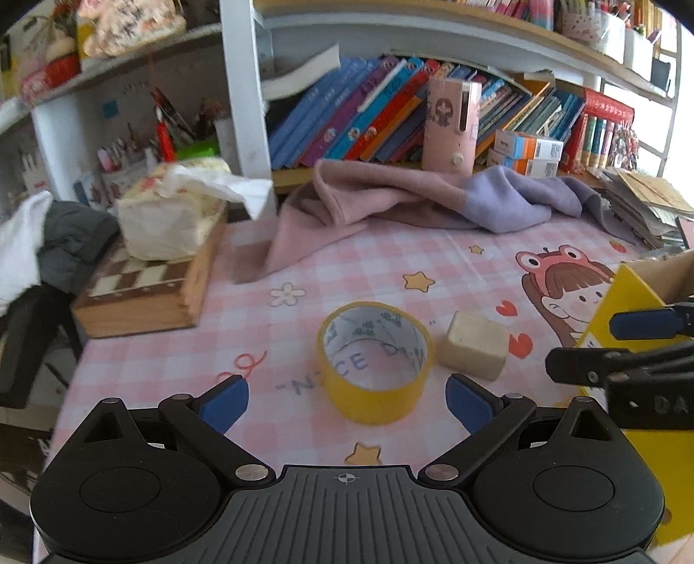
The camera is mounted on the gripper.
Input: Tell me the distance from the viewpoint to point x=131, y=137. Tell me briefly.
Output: The camera is separated from point x=131, y=137 by 0.529 m.
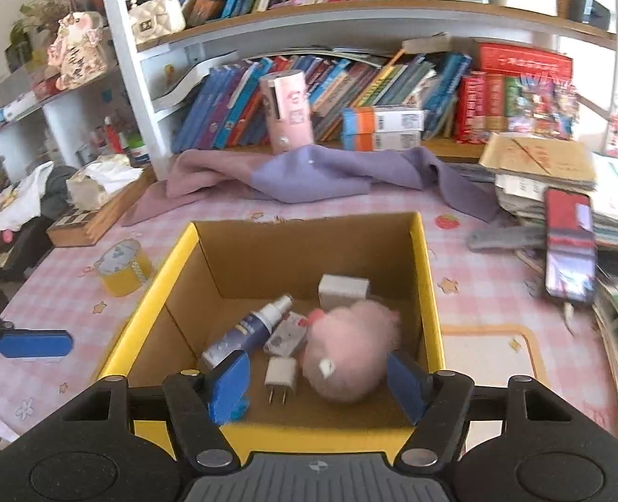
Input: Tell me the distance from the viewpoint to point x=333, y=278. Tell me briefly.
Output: The camera is separated from point x=333, y=278 by 0.374 m.
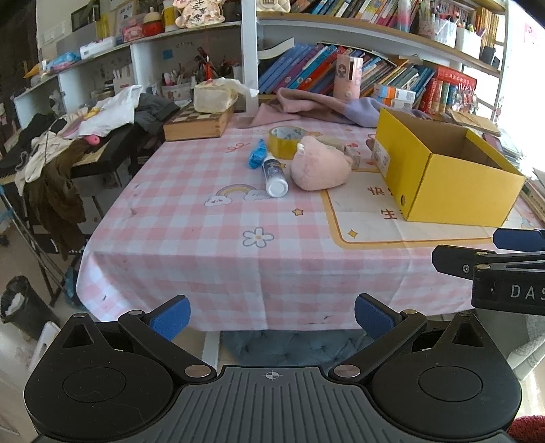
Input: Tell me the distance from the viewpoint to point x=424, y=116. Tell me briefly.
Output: The camera is separated from point x=424, y=116 by 0.662 m.
